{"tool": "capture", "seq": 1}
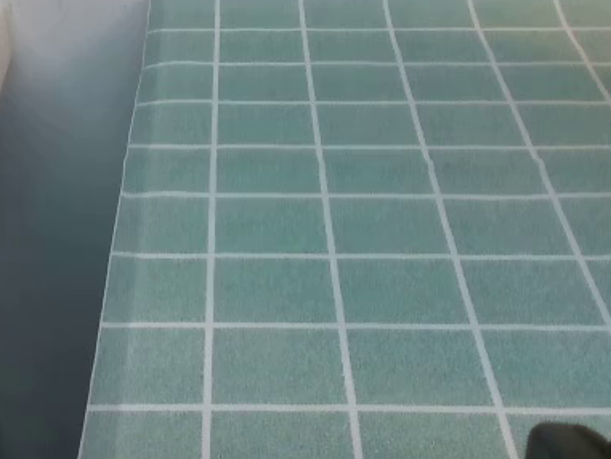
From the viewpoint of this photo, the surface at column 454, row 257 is 42.3 centimeters away.
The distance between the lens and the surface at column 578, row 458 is 10.2 centimeters.
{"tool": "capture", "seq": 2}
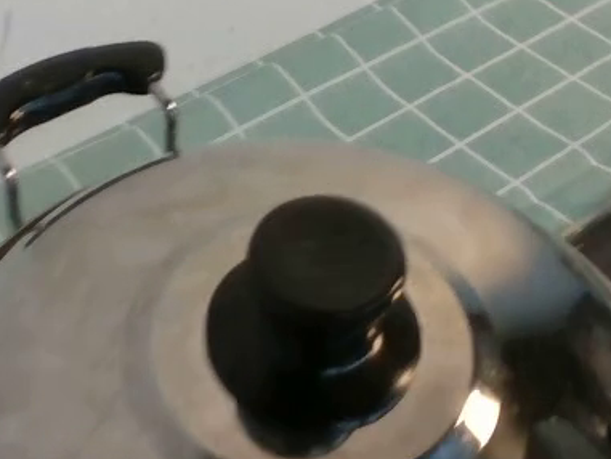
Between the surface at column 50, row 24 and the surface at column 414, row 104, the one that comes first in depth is the surface at column 50, row 24.
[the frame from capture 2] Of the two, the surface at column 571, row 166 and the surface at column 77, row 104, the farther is the surface at column 571, row 166.
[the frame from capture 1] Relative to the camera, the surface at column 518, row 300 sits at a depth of 40.1 centimeters.
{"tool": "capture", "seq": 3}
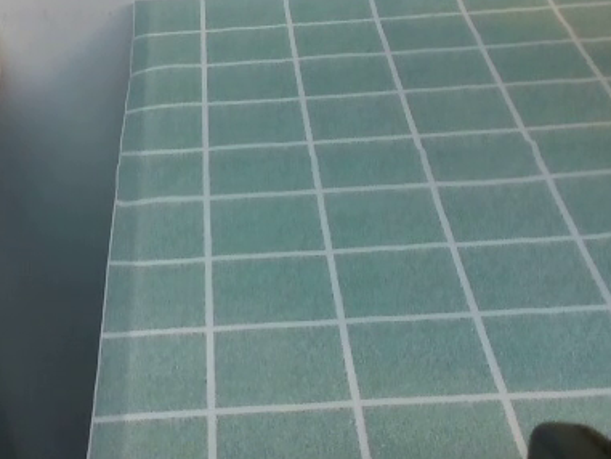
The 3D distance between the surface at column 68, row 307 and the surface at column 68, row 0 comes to 26.8 centimeters.
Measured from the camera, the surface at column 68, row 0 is 62.5 centimeters away.
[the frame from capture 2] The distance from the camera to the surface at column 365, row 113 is 64.3 centimeters.
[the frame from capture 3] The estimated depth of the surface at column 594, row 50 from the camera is 56.7 centimeters.
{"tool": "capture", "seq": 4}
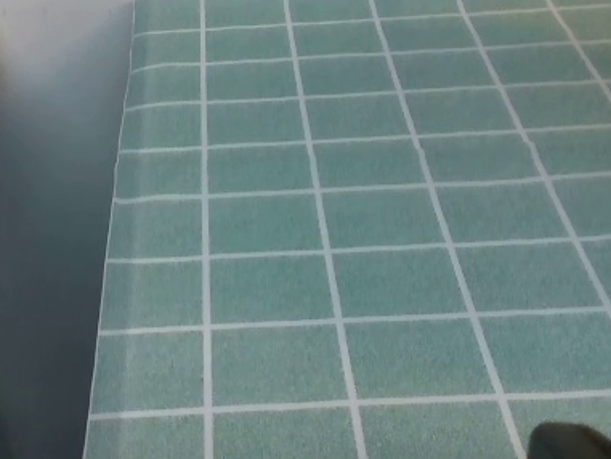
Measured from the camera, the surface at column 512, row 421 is 34.2 centimeters away.
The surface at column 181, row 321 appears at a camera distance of 38.1 centimeters.
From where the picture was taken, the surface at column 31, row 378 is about 82.7 centimeters away.
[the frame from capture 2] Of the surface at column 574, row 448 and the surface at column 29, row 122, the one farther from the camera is the surface at column 29, row 122.
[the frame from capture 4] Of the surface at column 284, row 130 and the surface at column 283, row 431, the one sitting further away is the surface at column 284, row 130.
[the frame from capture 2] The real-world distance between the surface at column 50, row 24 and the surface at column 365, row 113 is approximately 22.8 centimeters.
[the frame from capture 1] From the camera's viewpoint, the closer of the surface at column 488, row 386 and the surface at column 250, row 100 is the surface at column 488, row 386.
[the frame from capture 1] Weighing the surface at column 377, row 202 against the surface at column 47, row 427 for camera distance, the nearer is the surface at column 377, row 202.
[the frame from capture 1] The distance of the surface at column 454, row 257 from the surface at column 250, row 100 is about 16.4 centimeters.
